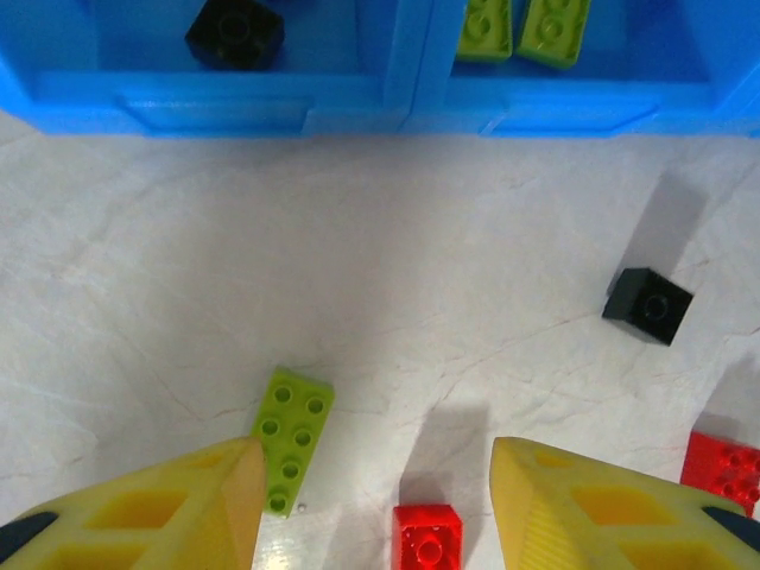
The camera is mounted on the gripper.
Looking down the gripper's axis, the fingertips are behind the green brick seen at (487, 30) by 8 inches.
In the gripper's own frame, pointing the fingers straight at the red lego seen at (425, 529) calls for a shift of 1 inch to the right and 5 inches down.
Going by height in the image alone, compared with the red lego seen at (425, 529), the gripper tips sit higher.
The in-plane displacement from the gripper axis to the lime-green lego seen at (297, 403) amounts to 1 inch to the left and 3 inches down.
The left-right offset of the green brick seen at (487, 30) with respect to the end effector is 2 inches to the right.
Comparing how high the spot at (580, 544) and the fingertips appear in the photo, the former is lower.
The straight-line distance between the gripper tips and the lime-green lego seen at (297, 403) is 5 inches.
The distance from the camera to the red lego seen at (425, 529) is 9 inches.
